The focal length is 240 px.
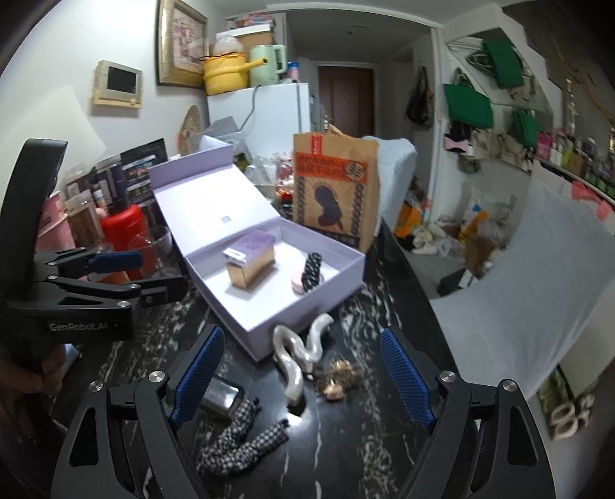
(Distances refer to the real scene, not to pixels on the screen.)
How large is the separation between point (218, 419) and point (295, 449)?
9.2 centimetres

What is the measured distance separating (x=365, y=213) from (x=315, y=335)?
23.9cm

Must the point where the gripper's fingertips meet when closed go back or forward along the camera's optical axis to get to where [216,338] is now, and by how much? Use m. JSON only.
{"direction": "back", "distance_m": 0.027}

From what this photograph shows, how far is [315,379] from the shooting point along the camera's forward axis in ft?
0.840

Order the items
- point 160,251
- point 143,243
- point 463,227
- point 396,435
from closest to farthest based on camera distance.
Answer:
point 396,435, point 160,251, point 143,243, point 463,227

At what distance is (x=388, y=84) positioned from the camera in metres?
2.459

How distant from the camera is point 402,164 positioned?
579 mm

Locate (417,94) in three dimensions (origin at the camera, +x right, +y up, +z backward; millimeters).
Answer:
(1084, 1592, -1631)

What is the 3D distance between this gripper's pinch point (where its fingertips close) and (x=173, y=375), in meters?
0.077

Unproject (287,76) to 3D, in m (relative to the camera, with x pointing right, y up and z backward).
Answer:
(-0.082, 1.010, -0.996)

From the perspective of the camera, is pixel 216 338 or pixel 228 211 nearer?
pixel 216 338

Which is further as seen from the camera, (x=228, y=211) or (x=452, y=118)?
(x=452, y=118)

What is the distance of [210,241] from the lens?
420 millimetres

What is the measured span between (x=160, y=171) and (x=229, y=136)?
1.029 ft

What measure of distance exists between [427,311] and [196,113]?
96.7 cm

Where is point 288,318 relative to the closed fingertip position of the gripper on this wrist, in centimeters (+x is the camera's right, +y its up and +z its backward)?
(-1.9, -3.4, -16.2)

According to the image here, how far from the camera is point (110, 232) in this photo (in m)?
0.345

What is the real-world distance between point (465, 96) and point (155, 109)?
1998 mm

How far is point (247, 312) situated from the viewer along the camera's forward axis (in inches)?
13.85

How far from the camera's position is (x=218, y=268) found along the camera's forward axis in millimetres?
442

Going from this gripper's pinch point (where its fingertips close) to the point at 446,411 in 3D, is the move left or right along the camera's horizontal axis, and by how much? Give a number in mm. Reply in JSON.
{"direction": "right", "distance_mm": 44}

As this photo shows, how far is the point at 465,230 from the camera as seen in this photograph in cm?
171.1

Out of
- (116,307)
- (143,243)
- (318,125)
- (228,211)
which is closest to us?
(116,307)

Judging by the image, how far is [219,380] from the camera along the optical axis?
22.0 centimetres

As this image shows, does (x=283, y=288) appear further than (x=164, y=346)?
Yes

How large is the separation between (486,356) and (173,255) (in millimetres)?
818

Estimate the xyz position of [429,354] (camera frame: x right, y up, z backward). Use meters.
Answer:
(0.170, -0.125, -0.268)
